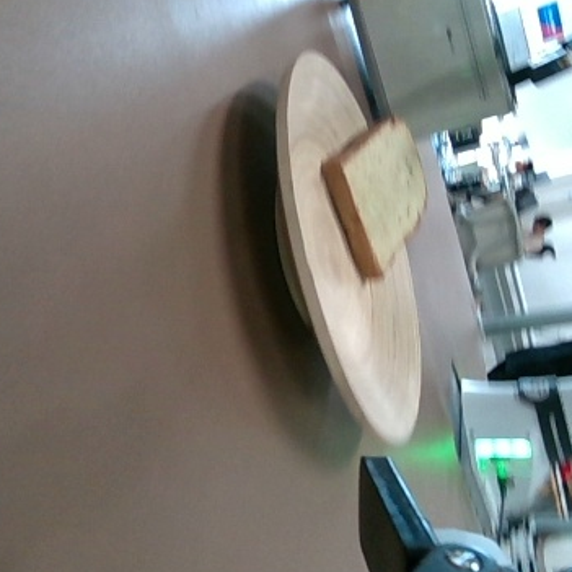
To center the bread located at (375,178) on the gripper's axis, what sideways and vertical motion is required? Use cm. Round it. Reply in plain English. Move 15 cm right and 8 cm up.
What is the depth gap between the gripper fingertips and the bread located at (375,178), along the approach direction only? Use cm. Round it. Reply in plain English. Still 40 cm.
